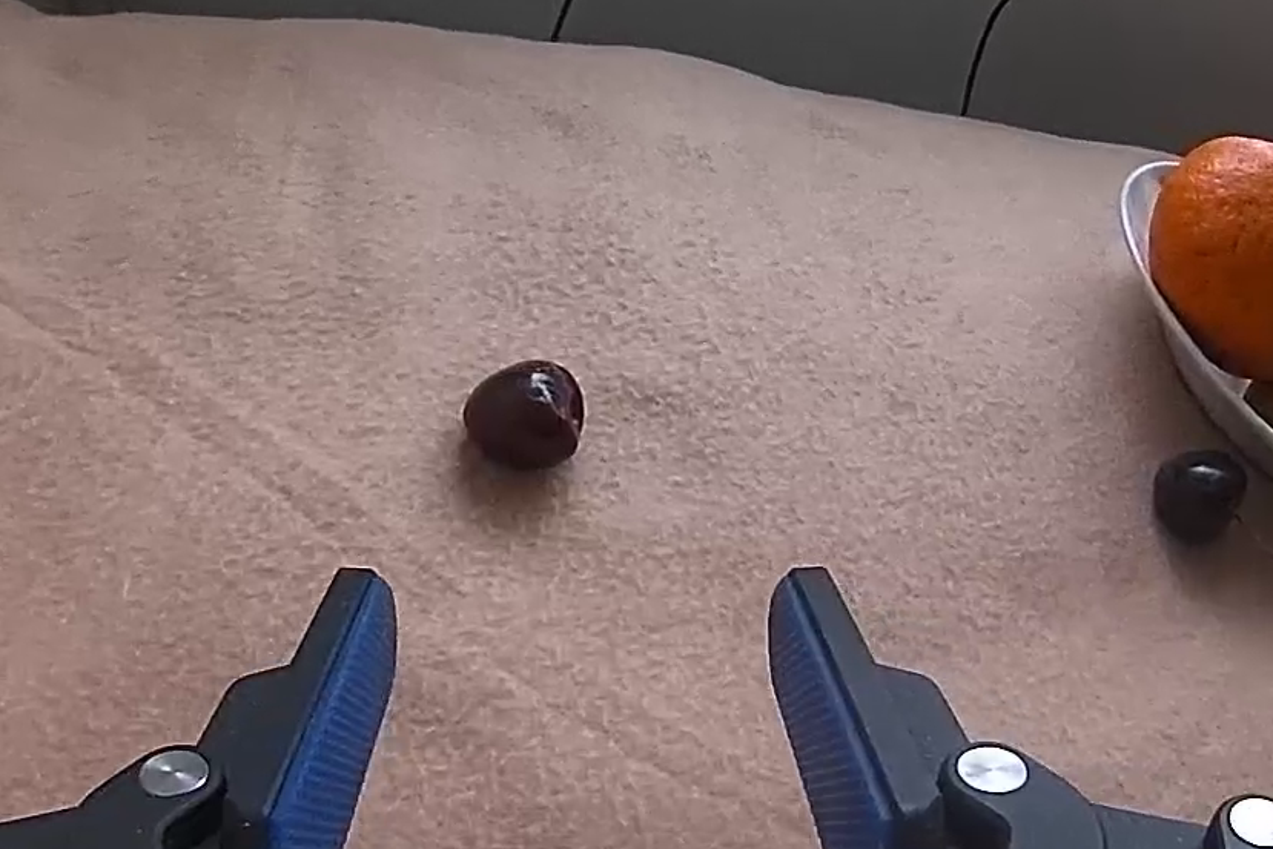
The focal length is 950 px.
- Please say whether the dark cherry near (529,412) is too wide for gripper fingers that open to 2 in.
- no
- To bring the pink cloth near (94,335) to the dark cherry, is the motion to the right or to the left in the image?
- right
